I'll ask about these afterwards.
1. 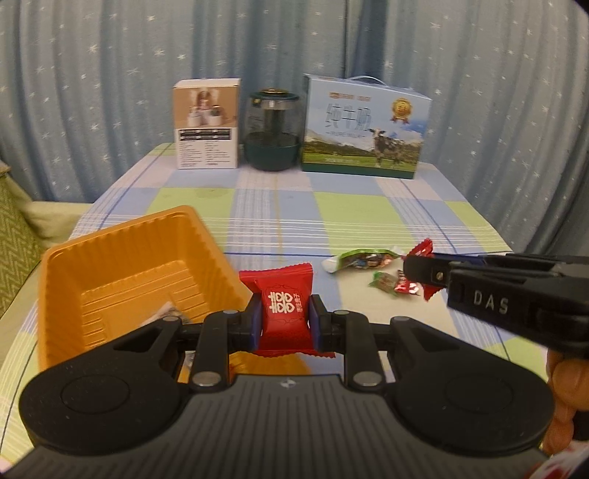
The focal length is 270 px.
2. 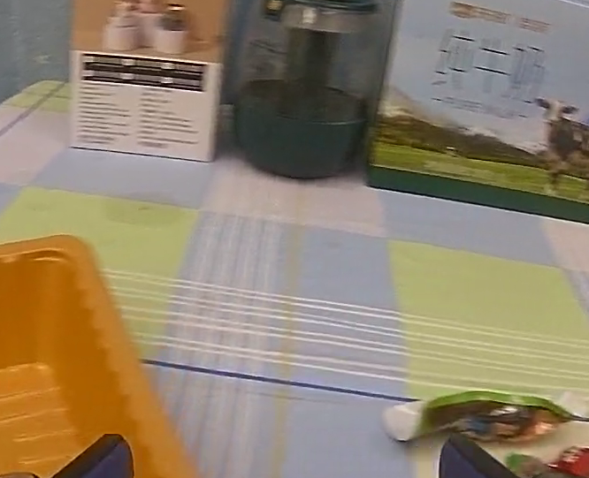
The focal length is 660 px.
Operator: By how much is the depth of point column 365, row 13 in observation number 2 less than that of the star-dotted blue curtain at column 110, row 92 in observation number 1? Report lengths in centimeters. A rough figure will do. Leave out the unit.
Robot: 10
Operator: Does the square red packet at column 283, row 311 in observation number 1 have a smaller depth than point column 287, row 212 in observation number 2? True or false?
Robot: true
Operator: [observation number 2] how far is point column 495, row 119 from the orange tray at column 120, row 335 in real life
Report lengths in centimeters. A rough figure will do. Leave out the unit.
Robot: 40
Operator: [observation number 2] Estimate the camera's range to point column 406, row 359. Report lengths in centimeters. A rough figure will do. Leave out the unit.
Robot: 39
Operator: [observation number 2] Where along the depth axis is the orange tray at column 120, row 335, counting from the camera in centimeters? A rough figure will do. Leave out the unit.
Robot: 29
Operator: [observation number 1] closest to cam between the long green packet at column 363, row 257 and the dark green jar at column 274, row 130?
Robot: long green packet
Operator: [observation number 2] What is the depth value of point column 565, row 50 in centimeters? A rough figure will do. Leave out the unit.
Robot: 52
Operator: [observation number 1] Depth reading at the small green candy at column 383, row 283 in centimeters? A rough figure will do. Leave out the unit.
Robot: 33
